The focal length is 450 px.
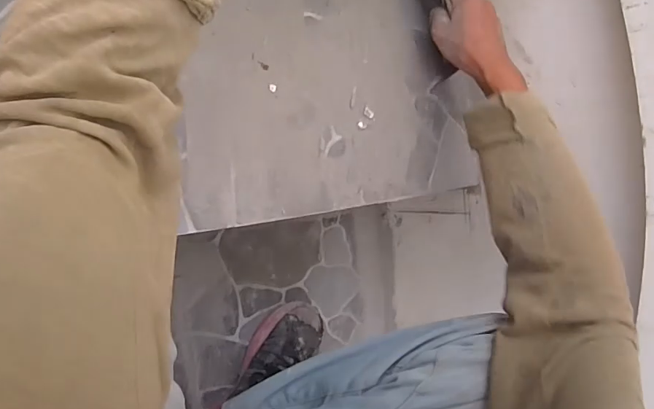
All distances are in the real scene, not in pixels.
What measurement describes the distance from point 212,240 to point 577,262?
472 millimetres

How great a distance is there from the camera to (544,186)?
36.6 centimetres

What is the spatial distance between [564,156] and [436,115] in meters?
0.215

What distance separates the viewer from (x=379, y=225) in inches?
30.79

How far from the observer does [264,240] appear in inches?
26.30

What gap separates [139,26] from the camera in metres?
0.156

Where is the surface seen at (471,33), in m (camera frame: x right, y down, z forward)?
(0.149, -0.167, 0.412)

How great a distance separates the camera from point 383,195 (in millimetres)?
501

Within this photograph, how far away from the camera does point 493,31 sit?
1.381 ft

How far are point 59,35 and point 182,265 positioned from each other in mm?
513

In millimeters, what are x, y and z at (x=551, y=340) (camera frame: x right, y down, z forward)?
(183, 112, 320)

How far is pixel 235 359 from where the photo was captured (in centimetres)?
64.6

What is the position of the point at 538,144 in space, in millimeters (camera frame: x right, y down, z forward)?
(190, -49, 369)

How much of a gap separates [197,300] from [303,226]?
20.1 cm

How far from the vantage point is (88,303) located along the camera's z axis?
11.7 centimetres

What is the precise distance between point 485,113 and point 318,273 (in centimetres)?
40.9

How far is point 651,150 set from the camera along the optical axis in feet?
1.160
